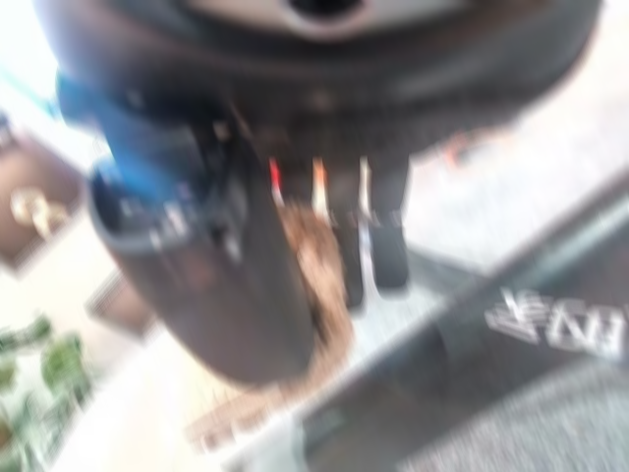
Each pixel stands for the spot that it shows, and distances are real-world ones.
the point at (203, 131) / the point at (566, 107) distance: 93.9 cm
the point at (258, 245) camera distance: 6.0 cm
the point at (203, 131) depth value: 5.3 cm
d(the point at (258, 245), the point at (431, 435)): 15.1 cm
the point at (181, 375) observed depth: 8.6 cm
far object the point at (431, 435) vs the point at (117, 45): the point at (431, 435)
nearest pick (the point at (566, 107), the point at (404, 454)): the point at (404, 454)
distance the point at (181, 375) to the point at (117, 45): 8.1 cm
